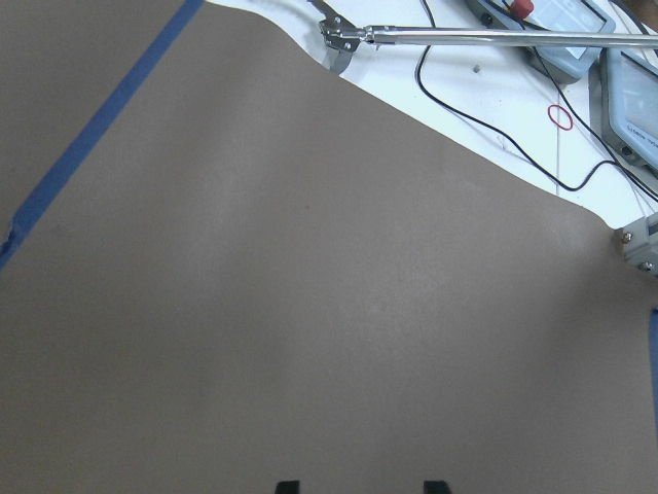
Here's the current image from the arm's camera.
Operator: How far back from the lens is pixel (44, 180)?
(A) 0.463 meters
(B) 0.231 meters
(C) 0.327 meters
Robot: (B) 0.231 meters
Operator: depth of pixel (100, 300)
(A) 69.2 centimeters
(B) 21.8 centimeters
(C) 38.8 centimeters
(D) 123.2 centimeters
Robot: (B) 21.8 centimeters
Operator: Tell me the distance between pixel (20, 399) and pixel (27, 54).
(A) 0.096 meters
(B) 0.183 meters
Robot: (B) 0.183 meters
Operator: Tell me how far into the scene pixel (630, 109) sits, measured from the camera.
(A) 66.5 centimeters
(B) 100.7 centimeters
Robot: (A) 66.5 centimeters
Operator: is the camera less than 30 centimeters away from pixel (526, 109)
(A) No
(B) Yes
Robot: (A) No
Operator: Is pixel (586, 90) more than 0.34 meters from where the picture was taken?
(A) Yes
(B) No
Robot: (A) Yes
